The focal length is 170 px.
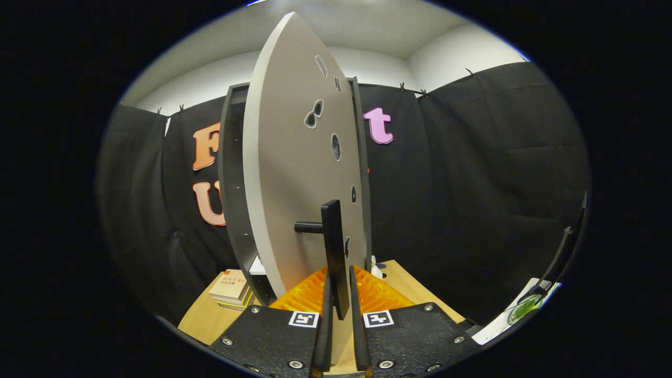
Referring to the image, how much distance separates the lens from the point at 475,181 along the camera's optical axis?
27.89 inches

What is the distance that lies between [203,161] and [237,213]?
65.0 centimetres

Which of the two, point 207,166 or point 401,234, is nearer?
point 207,166

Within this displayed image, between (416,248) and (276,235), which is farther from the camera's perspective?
(416,248)

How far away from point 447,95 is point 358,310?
119.8 centimetres

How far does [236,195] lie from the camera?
42.4 centimetres

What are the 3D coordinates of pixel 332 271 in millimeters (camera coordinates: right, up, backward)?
(-7, -67, -122)

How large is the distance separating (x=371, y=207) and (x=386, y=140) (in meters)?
0.46

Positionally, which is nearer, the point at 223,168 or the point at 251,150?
the point at 251,150

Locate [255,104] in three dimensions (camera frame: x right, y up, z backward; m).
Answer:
(-0.060, 0.074, -0.094)

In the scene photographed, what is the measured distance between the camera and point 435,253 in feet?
3.31

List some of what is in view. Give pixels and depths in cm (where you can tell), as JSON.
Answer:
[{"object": "pale grey cabinet door", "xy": [286, 173]}, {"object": "light wooden tabletop", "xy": [202, 317]}, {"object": "shoe cabinet", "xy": [231, 178], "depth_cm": 39.3}]

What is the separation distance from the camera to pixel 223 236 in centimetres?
80.4

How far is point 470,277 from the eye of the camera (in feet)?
2.28

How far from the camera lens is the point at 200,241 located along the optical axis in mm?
769

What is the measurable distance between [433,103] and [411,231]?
0.98m

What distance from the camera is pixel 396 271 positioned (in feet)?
2.60

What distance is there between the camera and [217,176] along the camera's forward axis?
2.499 feet
